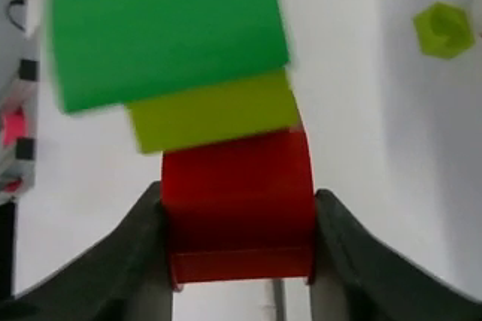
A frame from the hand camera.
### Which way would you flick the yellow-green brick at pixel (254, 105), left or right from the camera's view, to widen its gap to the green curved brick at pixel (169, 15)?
Right

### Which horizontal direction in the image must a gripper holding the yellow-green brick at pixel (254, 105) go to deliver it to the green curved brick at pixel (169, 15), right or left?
Left

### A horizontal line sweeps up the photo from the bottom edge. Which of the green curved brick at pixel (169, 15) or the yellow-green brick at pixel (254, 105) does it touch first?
The yellow-green brick

